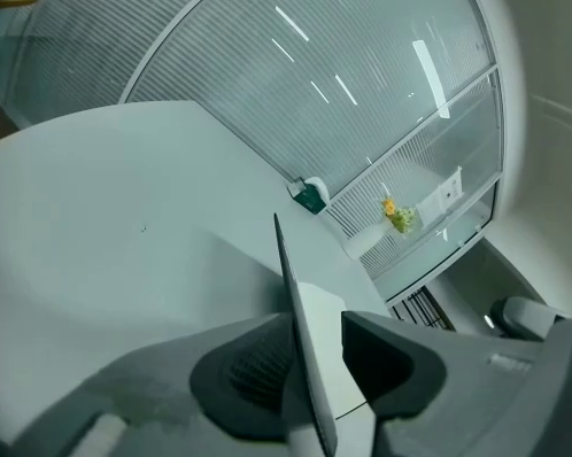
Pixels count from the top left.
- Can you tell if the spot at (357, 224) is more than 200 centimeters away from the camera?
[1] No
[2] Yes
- 1
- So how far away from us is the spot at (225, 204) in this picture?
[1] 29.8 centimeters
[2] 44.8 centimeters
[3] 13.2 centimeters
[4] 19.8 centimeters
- 1
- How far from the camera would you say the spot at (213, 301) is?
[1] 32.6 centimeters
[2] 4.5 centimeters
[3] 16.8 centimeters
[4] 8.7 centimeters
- 3
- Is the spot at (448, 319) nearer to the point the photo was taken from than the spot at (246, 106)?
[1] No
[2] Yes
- 1
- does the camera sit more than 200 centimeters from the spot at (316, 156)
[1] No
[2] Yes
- 1
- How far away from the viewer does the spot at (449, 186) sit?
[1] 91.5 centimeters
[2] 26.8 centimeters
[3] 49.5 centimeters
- 1
